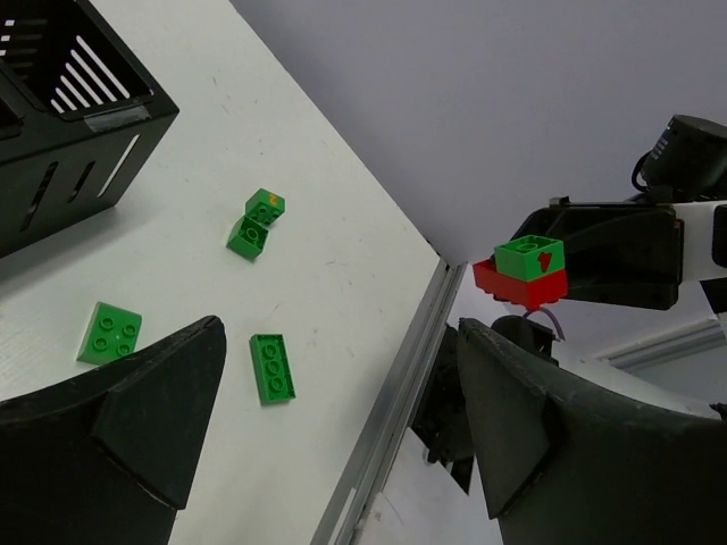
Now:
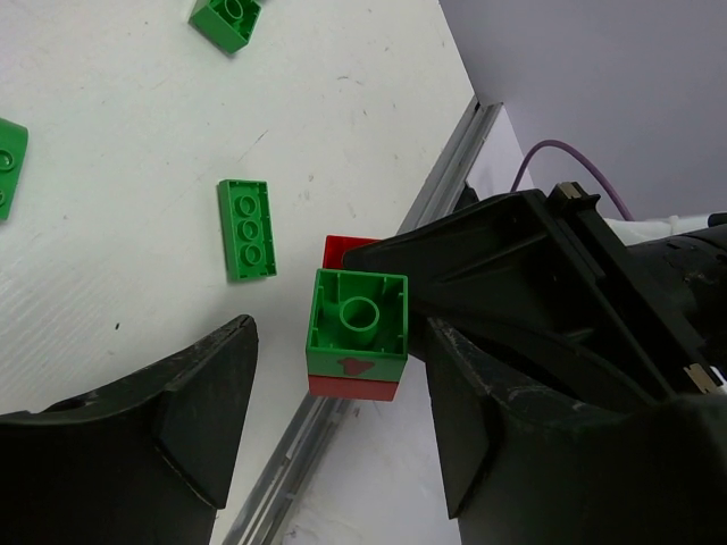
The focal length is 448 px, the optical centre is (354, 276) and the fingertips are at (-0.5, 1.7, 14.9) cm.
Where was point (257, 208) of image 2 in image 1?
[277, 352]
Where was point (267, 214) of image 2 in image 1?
[285, 355]
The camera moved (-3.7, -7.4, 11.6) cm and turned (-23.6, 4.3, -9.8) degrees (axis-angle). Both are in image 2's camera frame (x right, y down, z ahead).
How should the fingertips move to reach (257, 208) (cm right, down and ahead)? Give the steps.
Same point in image 1: (277, 352)
Lens distortion: small
Corrected for the turn = (277, 352) rotated by (23.6, -4.3, 9.8) degrees = (243, 147)
Parallax in y = 147 - 208 = -61 px
Pixels from centre = 147 - 276 = -129 px
Depth = (focal length * move down - pixels from centre * move ahead) / parallax = (448 * (-7.4) - (-129) * 11.6) / (-61) = (-3315.2 - (-1496.4)) / (-61) = -1818.8 / (-61) = 29.8 cm
Right of the camera = (x - centre x) * depth / focal length = (257 - 354) * 29.8 / 448 = -6.5 cm
Down from the camera = (y - centre y) * depth / focal length = (208 - 276) * 29.8 / 448 = -4.5 cm
From the fingertips = (right, down, depth) - fingertips = (-6.5, -4.5, 29.8) - (-0.5, 1.7, 14.9) = (-6.0, -6.2, 14.9) cm
Between the fingers? no
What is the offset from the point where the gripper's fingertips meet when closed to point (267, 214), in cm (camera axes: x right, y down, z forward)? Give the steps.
Same point in image 1: (285, 355)
Lens distortion: small
Corrected for the turn = (285, 355) rotated by (23.6, -4.3, 9.8) degrees = (252, 152)
Parallax in y = 152 - 214 = -62 px
Pixels from centre = 152 - 276 = -124 px
Depth = (focal length * move down - pixels from centre * move ahead) / parallax = (448 * (-7.4) - (-124) * 11.6) / (-62) = (-3315.2 - (-1438.4)) / (-62) = -1876.8 / (-62) = 30.3 cm
Right of the camera = (x - centre x) * depth / focal length = (267 - 354) * 30.3 / 448 = -5.9 cm
Down from the camera = (y - centre y) * depth / focal length = (214 - 276) * 30.3 / 448 = -4.2 cm
From the fingertips = (right, down, depth) - fingertips = (-5.9, -4.2, 30.3) - (-0.5, 1.7, 14.9) = (-5.4, -5.9, 15.4) cm
Between the fingers? no
